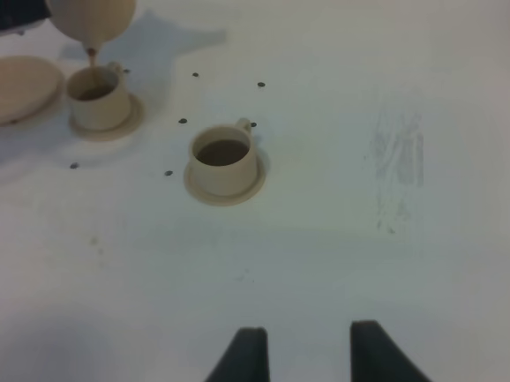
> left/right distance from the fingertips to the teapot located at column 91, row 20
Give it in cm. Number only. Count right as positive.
-16.9
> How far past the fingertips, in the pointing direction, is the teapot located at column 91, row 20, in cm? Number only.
40.2
